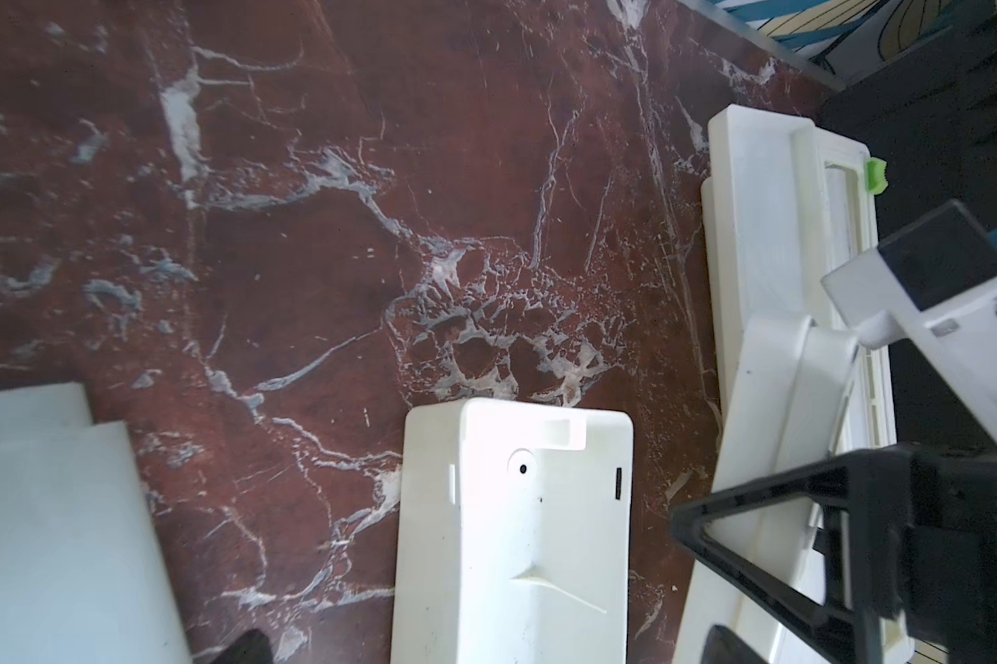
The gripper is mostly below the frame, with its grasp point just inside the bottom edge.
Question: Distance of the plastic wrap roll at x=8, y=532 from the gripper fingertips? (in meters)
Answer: 0.124m.

